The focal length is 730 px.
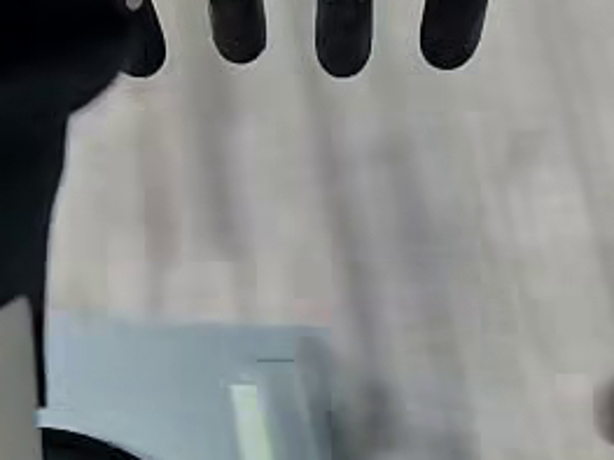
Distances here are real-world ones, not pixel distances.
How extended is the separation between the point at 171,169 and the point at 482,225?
12.67 inches

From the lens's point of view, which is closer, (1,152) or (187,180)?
(1,152)

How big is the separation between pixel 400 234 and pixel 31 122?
0.646m

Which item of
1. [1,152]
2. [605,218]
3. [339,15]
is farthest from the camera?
[605,218]

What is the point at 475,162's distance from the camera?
0.693 m

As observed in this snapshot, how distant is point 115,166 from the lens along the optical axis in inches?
30.96

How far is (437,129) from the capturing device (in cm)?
71.0

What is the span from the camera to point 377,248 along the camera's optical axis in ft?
2.296

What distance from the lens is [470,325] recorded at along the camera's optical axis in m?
0.662

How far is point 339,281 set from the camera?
0.702 meters

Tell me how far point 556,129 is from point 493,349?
20.8 centimetres

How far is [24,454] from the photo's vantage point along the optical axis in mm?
82

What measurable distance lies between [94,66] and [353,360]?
63.6 centimetres

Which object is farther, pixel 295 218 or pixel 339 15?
pixel 295 218

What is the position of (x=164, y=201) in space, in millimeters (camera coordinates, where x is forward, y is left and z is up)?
(765, 148, 29)

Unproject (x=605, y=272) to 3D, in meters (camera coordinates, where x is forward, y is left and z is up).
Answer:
(0.638, -0.257, -0.036)

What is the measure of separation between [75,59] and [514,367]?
2.069 ft

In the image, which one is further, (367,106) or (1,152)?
(367,106)

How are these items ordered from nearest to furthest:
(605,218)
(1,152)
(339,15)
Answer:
(1,152)
(339,15)
(605,218)

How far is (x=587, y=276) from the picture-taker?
0.644 meters

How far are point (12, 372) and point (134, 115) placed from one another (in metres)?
0.751

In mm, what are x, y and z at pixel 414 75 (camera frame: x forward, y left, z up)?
(728, -104, 151)

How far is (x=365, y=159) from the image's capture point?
0.722 metres
